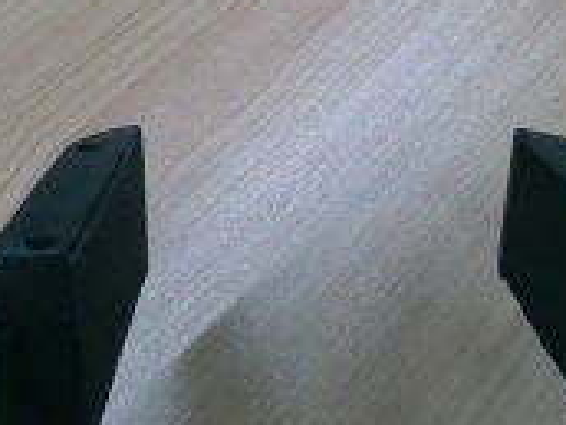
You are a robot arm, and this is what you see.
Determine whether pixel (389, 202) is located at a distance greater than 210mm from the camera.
Nope
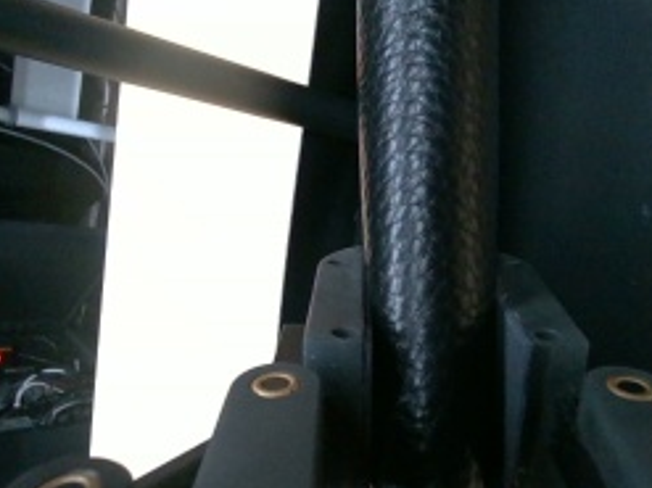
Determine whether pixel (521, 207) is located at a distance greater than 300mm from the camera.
Nope
